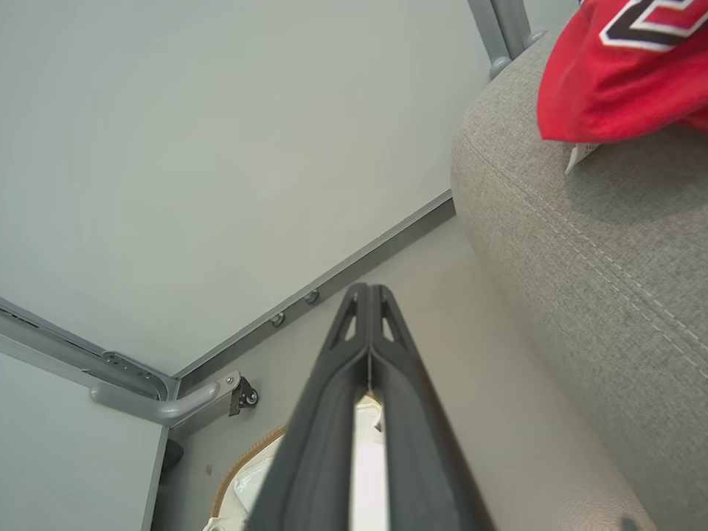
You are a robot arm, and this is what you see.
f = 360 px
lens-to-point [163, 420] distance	76.1 cm
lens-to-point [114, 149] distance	55.0 cm
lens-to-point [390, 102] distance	58.6 cm
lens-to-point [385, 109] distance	59.1 cm
